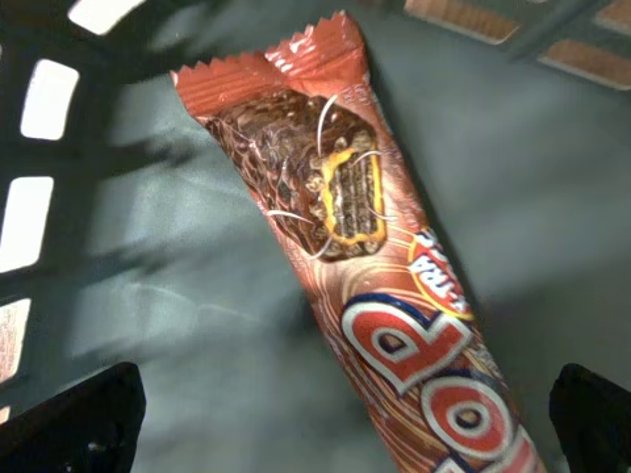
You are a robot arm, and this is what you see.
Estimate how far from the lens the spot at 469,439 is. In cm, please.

About 12.6 cm from the camera.

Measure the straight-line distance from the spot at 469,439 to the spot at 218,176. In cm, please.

My estimate is 11.2 cm.

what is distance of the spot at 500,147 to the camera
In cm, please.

Around 12.7 cm.

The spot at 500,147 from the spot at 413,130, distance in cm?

Straight line: 2.7 cm.

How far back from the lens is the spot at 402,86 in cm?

The camera is 12.4 cm from the spot at 402,86.

